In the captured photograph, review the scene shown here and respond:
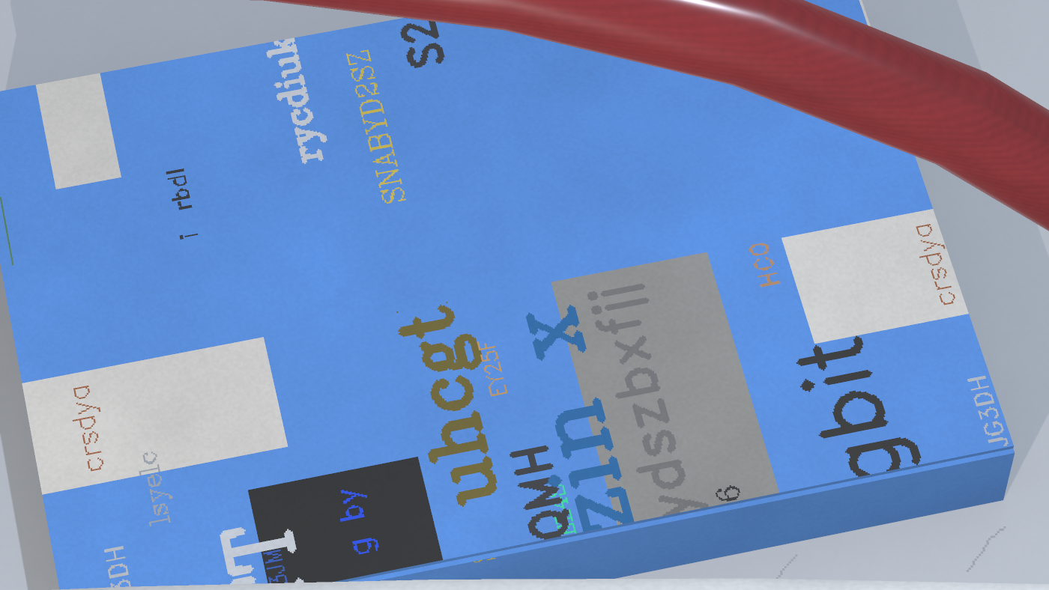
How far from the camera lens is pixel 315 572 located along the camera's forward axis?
2.209ft

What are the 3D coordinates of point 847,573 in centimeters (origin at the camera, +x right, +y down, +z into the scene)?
(6.1, 5.3, 69.6)

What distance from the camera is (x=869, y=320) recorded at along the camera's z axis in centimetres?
70.2

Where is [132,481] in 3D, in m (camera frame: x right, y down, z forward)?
(-0.073, 0.035, 0.683)

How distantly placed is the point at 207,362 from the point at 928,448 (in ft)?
0.448

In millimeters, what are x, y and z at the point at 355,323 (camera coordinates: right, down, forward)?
(-32, 5, 701)

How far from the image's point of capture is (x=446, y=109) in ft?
2.386

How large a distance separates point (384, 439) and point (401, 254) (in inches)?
1.62

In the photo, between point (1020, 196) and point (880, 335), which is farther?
point (880, 335)

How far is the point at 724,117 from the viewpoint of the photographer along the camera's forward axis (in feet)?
2.384

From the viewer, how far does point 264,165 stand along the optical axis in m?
0.720

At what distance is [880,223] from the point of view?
714 millimetres

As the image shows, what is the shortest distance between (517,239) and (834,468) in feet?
0.254

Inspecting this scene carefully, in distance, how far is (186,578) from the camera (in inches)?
26.48

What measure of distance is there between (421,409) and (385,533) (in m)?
0.027

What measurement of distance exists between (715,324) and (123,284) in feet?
0.372

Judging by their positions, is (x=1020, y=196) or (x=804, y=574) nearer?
(x=1020, y=196)

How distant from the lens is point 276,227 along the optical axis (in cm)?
71.3

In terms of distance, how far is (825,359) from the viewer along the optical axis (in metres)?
0.698

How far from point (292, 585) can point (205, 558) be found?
25.9cm
